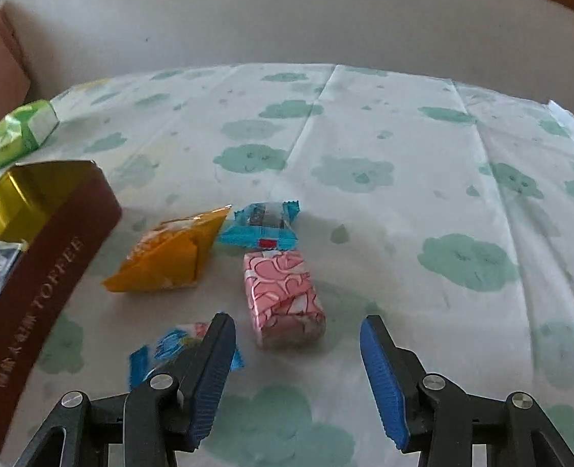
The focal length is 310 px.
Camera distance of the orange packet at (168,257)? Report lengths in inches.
Looks like 6.4 in.
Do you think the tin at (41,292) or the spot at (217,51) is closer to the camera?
The tin at (41,292) is nearer.
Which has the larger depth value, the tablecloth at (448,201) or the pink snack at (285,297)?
The tablecloth, it's more distant.
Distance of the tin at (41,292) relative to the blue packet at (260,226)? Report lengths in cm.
My estimate is 15.3 cm.
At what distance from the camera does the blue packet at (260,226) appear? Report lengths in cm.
17.6 cm or so.
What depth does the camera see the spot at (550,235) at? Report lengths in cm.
That's 18.0 cm.
